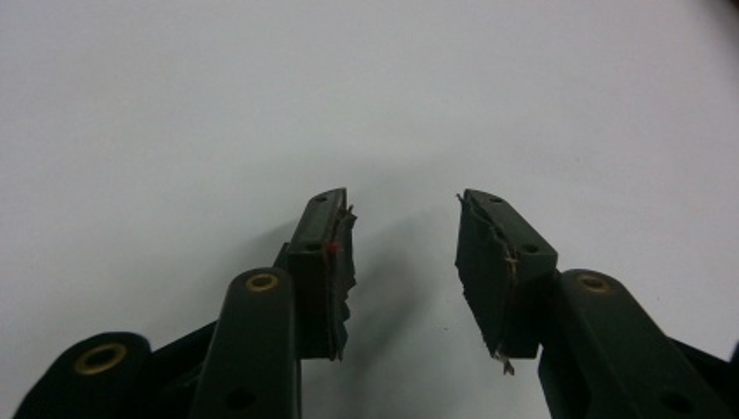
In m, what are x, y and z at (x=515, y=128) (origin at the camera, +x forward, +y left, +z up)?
(0.157, -0.060, 0.034)

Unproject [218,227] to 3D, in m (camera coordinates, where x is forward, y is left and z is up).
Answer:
(0.127, 0.051, -0.006)

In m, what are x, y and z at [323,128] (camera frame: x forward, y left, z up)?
(0.149, 0.018, 0.032)

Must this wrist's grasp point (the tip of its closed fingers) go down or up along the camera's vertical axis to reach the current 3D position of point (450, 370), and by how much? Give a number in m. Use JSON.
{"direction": "down", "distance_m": 0.045}

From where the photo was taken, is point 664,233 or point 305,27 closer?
point 664,233

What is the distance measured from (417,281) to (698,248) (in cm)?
10.5

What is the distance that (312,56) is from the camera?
6.61 inches

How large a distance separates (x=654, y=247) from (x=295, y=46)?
16.5 cm

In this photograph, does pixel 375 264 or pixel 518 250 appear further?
pixel 375 264

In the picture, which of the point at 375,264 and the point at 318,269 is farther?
the point at 375,264

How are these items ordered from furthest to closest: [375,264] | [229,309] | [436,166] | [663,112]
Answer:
[663,112]
[436,166]
[375,264]
[229,309]

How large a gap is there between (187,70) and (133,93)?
23 mm

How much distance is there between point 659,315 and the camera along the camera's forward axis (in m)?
0.12

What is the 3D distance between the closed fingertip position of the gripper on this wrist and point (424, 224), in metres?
0.02

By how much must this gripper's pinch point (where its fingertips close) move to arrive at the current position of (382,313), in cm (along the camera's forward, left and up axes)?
(0.6, 0.6, -3.0)

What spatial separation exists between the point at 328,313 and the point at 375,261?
0.05m

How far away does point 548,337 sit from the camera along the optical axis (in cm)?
7.2

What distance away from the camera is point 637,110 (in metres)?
0.17

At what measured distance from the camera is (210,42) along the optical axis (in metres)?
0.17

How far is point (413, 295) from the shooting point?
12.1 cm

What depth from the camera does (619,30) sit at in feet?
0.64

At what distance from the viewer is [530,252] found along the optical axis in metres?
0.07

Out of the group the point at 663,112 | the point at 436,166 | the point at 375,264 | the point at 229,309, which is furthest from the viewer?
the point at 663,112

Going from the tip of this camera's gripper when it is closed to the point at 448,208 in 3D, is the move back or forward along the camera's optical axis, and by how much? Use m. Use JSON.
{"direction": "forward", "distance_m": 0.025}

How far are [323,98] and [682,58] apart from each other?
0.18 meters

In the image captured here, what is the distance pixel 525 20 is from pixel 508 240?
16.2 cm

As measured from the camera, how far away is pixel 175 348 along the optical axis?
64mm
